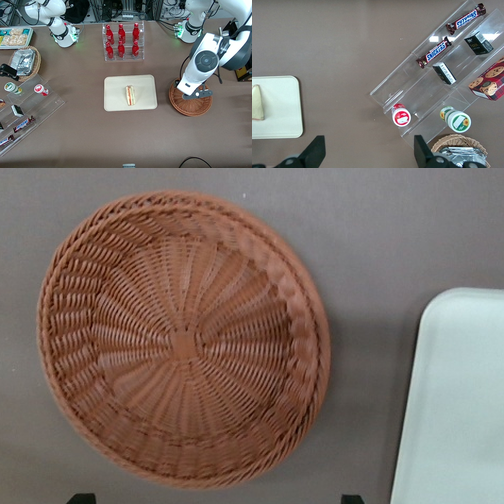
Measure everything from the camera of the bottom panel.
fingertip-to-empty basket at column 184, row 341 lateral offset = 2 in to the left
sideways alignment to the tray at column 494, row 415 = 10 in to the right
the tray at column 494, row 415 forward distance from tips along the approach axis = 10 in
